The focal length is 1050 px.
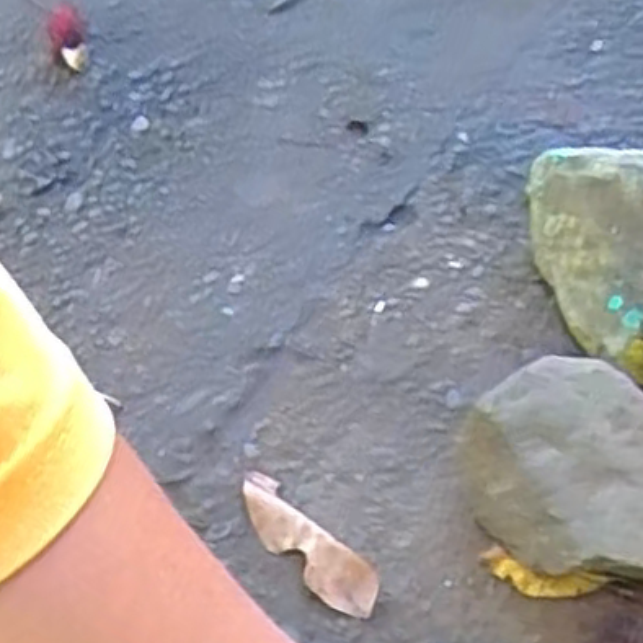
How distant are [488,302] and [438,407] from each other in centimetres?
11.0

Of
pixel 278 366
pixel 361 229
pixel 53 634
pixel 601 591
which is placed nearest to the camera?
pixel 53 634

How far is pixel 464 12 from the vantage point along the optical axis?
1.076 m

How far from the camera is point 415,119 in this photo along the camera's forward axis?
3.155 ft

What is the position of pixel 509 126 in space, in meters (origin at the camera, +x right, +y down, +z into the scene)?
(0.165, -0.171, 0.971)

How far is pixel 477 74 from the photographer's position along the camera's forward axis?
101.1 cm

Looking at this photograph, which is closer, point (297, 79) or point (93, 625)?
point (93, 625)

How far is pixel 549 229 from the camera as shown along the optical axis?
0.826m

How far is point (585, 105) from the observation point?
975mm

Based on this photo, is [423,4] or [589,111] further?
[423,4]

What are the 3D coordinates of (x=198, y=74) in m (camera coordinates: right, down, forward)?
(-0.116, -0.229, 0.993)

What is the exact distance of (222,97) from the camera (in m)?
0.979

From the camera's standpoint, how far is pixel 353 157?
3.097 ft

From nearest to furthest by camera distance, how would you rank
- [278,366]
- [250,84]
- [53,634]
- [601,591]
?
[53,634]
[601,591]
[278,366]
[250,84]

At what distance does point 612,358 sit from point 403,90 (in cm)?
35.0

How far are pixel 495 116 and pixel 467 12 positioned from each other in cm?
15.8

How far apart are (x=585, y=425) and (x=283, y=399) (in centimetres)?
21.5

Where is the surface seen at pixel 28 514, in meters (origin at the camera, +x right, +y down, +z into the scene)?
(-0.053, 0.035, 0.183)

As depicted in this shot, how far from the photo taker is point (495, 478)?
0.691 m

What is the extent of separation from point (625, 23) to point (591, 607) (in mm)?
593

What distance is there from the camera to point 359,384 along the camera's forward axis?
2.611 feet

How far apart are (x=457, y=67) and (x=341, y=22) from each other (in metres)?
0.124
